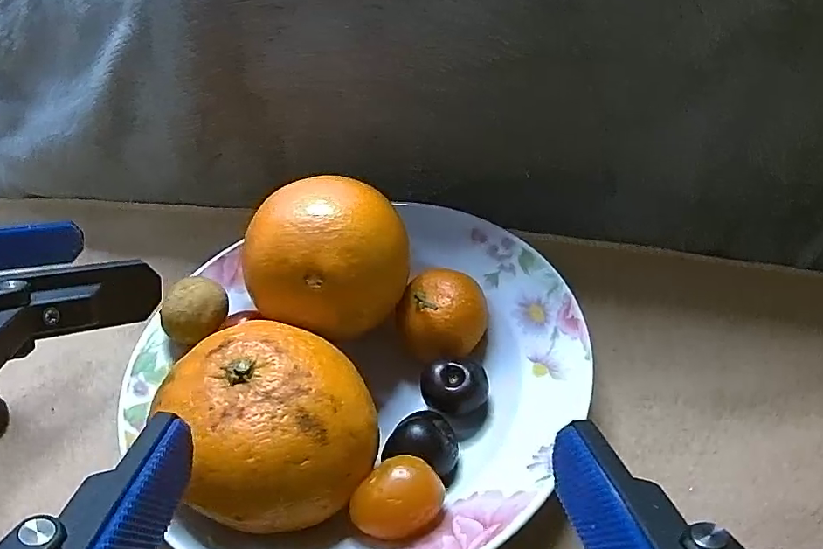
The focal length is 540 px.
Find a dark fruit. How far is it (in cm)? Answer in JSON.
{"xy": [425, 436], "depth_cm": 16.7}
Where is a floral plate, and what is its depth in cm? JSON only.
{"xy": [536, 353], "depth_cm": 18.8}
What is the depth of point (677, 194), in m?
0.203
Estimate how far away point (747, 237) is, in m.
0.201
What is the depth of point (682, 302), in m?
0.206
